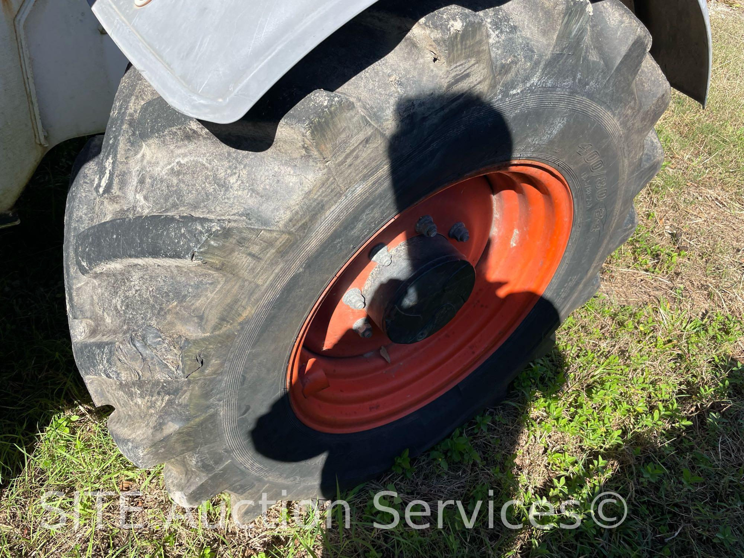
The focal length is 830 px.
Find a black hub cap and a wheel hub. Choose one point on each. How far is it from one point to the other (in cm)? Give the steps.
Black hub cap: at (418, 288), depth ≈ 119.7 cm
Wheel hub: at (429, 297), depth ≈ 120.7 cm
Offset in the image plane ≈ 2.1 cm
Depth offset = 120.7 - 119.7 = 1.0 cm
Straight-line distance = √(offset in the image plane² + depth offset²) = √(2.1² + 1.0²) = 2.3 cm
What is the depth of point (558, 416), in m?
1.461
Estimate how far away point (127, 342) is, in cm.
104.9
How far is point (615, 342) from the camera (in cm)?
158.3
